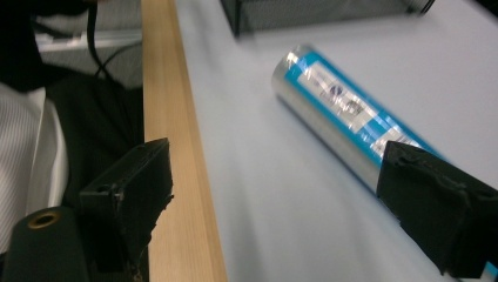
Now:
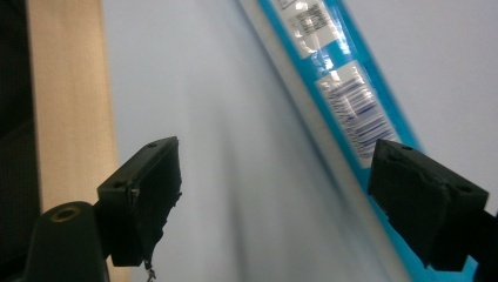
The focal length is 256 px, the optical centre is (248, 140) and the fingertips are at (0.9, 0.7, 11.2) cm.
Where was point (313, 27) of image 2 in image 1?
[355, 112]
